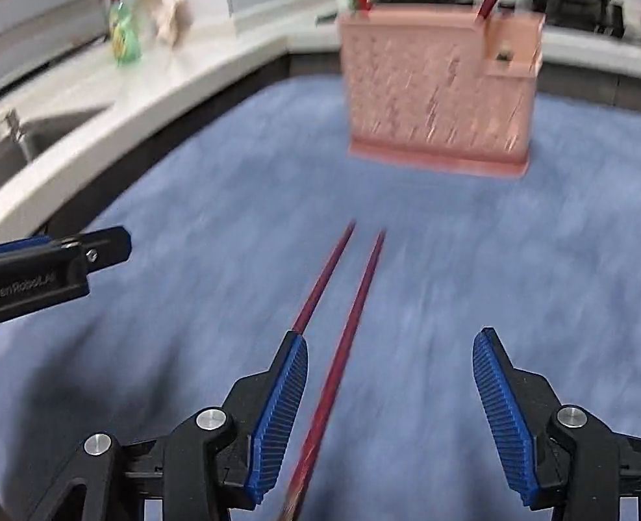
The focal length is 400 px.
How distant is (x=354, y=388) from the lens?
0.217 meters

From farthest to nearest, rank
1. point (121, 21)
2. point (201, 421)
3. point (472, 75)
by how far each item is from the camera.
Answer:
point (121, 21) → point (472, 75) → point (201, 421)

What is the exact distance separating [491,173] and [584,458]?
1.100 feet

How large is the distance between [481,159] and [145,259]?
1.047 ft

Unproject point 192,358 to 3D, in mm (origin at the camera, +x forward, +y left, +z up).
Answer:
(249, 85, -64)

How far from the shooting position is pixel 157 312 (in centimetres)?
28.5

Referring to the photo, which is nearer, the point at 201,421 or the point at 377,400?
the point at 201,421

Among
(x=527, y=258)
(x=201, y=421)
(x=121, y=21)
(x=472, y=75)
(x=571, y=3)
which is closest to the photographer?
(x=201, y=421)

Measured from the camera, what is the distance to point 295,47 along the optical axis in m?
0.764

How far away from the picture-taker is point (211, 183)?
1.341 feet

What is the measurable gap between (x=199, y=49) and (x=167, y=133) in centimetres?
35.3

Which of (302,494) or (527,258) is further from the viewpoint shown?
(527,258)

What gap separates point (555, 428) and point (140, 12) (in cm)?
117.9

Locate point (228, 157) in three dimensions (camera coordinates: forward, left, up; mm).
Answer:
(451, 110, 117)

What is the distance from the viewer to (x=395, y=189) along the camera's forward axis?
350mm

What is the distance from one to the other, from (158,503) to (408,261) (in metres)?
0.229

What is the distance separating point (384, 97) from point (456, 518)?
0.338 metres

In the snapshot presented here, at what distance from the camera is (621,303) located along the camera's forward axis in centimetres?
21.5

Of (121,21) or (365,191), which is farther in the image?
(121,21)

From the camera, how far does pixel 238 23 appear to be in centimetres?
79.1

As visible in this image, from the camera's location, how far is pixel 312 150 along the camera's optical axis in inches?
16.95

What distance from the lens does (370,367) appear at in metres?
0.225

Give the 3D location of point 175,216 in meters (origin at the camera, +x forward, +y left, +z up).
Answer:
(0.375, 0.143, 0.041)
